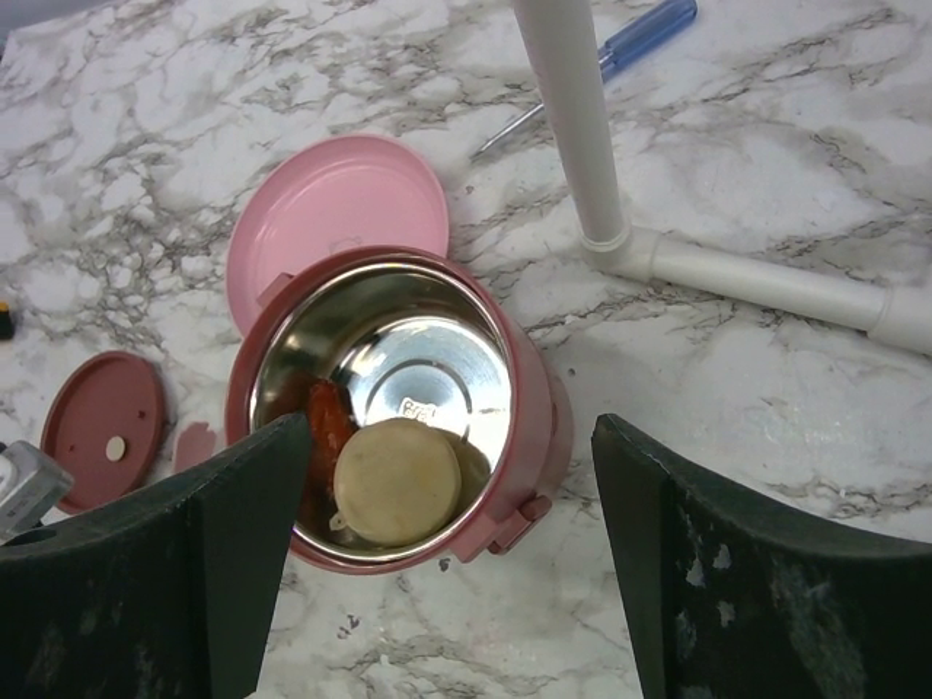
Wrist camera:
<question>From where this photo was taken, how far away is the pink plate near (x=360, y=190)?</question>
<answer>47.2 centimetres</answer>
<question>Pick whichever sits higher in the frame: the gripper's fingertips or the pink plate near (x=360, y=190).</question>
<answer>the pink plate near (x=360, y=190)</answer>
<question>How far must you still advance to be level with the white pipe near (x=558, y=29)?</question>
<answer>12.6 centimetres</answer>
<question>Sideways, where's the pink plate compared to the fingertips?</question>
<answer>8.4 centimetres to the left</answer>
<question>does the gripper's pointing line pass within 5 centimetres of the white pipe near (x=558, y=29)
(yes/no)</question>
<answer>no</answer>
